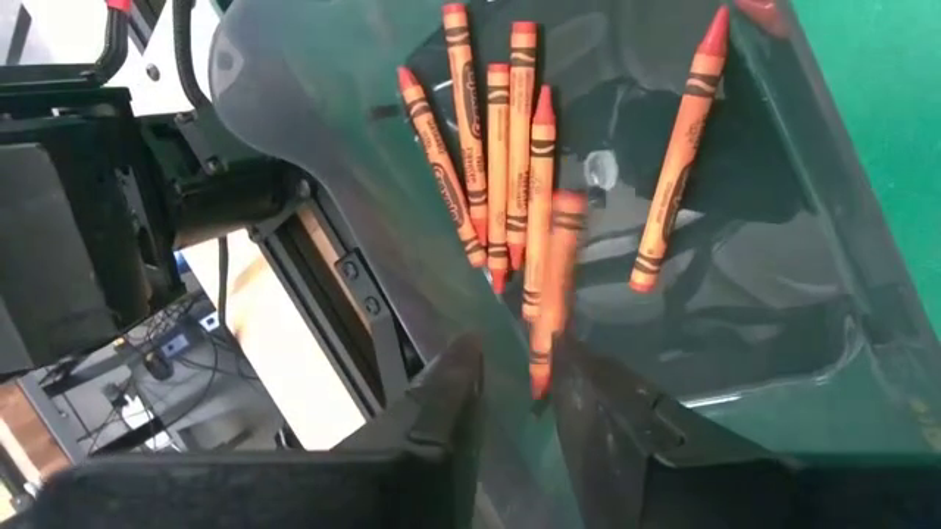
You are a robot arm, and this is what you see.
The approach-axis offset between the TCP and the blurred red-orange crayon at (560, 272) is nine centimetres.
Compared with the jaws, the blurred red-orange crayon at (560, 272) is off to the right.
